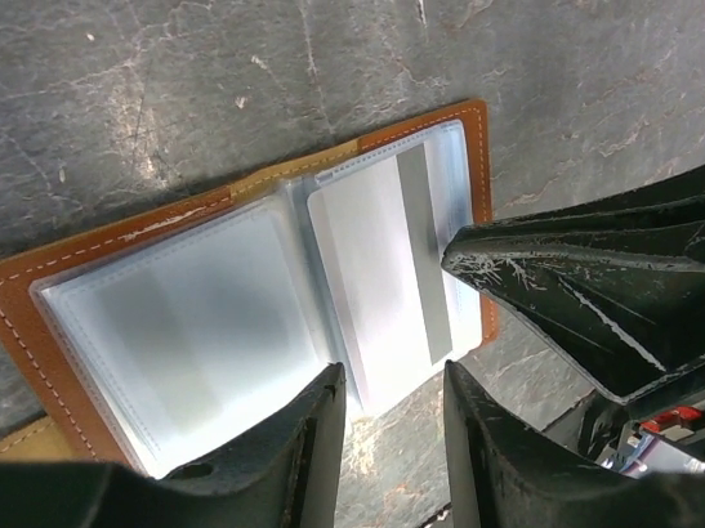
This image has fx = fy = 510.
Query: Distance, please: fingertips to the leather cover at pixel (7, 303). Measure in millimeters. Number only.
Result: 94
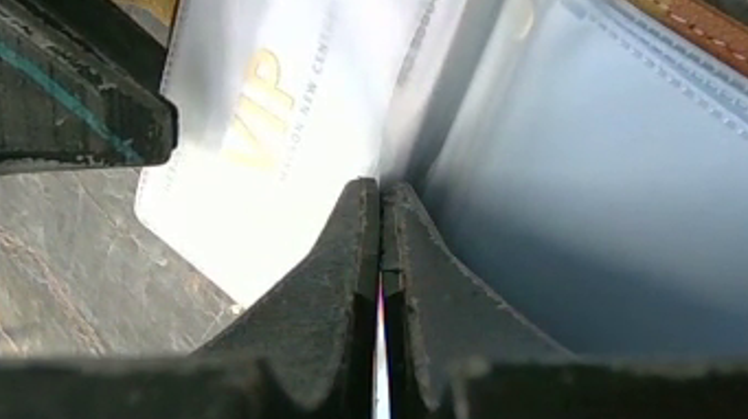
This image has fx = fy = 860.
Query: Distance, please: fingertips to the pale grey plastic card at pixel (648, 205). Measure in millimeters. Number only.
Result: 50
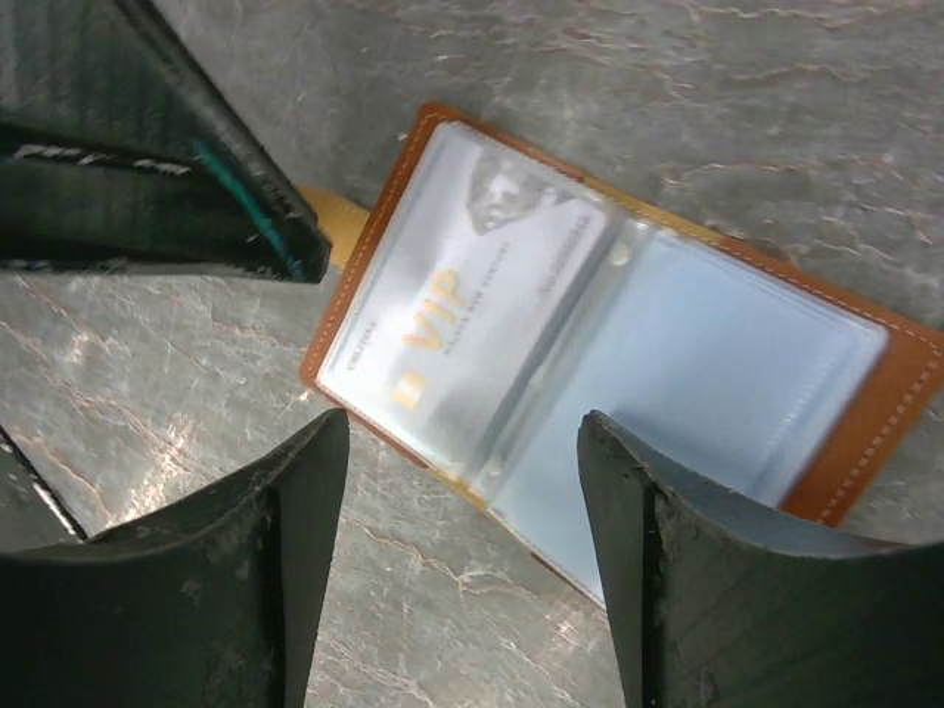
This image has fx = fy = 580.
Query: Distance, please: fingertips to the brown leather-like bifold card holder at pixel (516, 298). Measure in millimeters. Number only.
Result: 43
